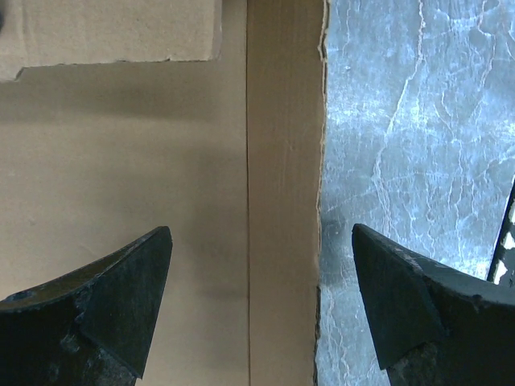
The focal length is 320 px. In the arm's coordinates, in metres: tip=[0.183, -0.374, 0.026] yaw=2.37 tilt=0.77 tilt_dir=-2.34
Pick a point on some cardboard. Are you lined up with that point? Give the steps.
Cardboard: pixel (51, 32)
Where the gripper would land if it went straight down: (257, 229)
Error right in the picture ~ -0.054 m
Error up in the picture ~ 0.069 m
Picture right, in the arm's axes = (cos(yaw), sin(yaw)) = (cos(2.37), sin(2.37)) = (-0.717, 0.697)
Picture up, in the arm's axes = (-sin(yaw), cos(yaw)) = (-0.697, -0.717)
Move = error right * picture right + error up * picture up = -0.054 * (-0.717, 0.697) + 0.069 * (-0.697, -0.717) = (-0.009, -0.087) m
New position = tip + move = (0.183, -0.374) + (-0.009, -0.087) = (0.174, -0.461) m
Length of the move = sqrt((-0.009)**2 + (-0.087)**2) = 0.087 m
Lined up (within 0.02 m)? 0.087 >= 0.02, so no
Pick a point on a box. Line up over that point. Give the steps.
Box: pixel (204, 149)
Where the gripper would land if it went straight down: (257, 229)
Error right in the picture ~ -0.026 m
Error up in the picture ~ 0.039 m
Picture right, in the arm's axes = (cos(yaw), sin(yaw)) = (cos(2.37), sin(2.37)) = (-0.717, 0.697)
Picture up, in the arm's axes = (-sin(yaw), cos(yaw)) = (-0.697, -0.717)
Move = error right * picture right + error up * picture up = -0.026 * (-0.717, 0.697) + 0.039 * (-0.697, -0.717) = (-0.009, -0.046) m
New position = tip + move = (0.183, -0.374) + (-0.009, -0.046) = (0.174, -0.420) m
Length of the move = sqrt((-0.009)**2 + (-0.046)**2) = 0.047 m
Lined up before the move (within 0.02 m)? 0.047 >= 0.02, so no
